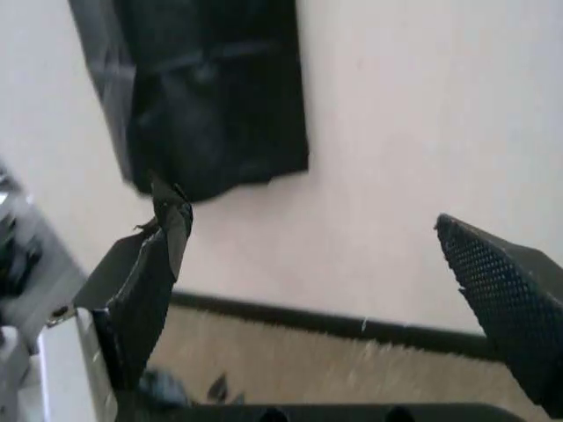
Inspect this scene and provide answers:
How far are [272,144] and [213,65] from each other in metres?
0.102

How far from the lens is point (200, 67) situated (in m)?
0.326

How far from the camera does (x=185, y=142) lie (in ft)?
1.168

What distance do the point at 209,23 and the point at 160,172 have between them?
15.6 cm

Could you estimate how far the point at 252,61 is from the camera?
32.6 centimetres

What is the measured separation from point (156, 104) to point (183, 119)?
0.033 meters

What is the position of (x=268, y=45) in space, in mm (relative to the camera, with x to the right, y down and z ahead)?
(-10, -140, 318)

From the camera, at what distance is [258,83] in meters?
0.338

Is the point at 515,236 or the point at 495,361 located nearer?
the point at 515,236

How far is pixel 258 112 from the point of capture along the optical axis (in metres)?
0.354

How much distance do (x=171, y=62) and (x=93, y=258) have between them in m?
0.614

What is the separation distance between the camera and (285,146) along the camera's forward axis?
14.79 inches

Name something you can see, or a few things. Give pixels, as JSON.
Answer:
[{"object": "torn black scrap", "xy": [171, 211]}]

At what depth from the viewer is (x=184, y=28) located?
1.013 feet

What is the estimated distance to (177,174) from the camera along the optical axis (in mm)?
370

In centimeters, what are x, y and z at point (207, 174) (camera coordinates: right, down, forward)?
(-9.2, -3.7, 37.4)
